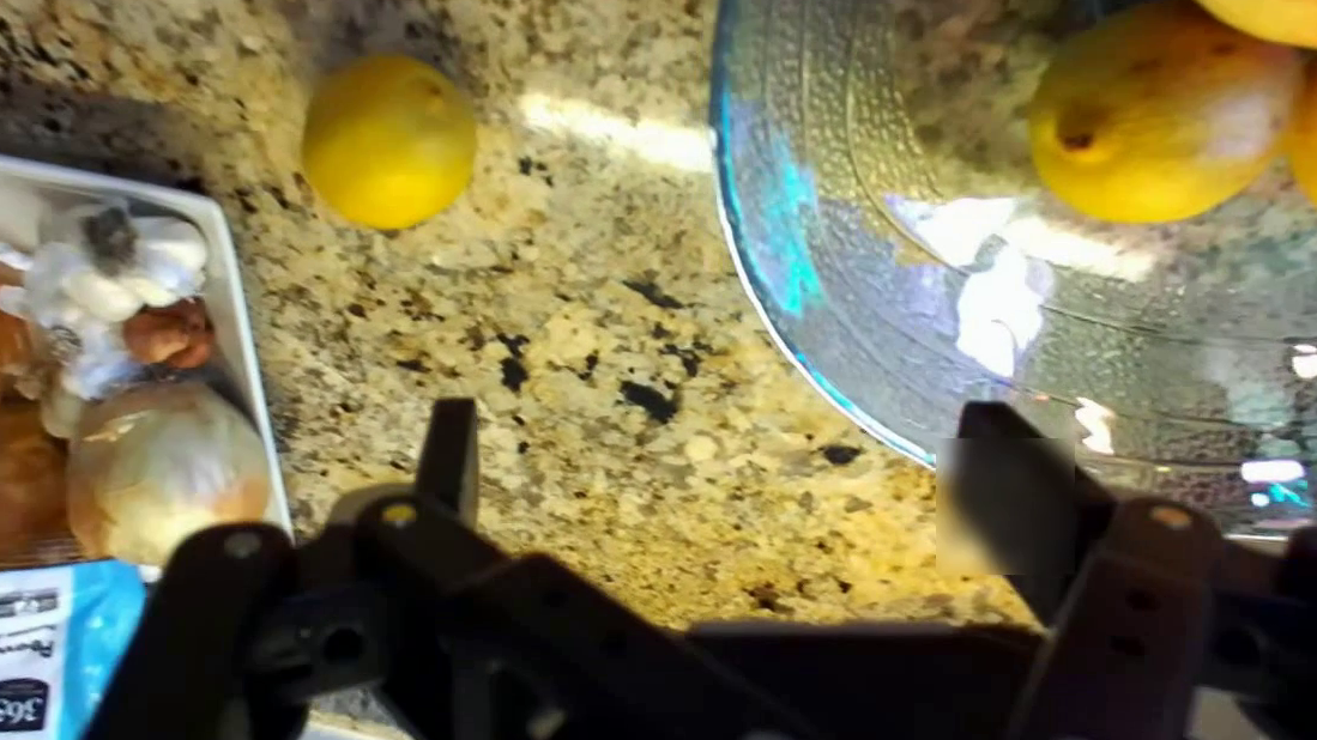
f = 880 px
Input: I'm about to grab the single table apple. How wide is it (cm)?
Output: 5.7cm
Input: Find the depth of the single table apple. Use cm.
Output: 28.2cm
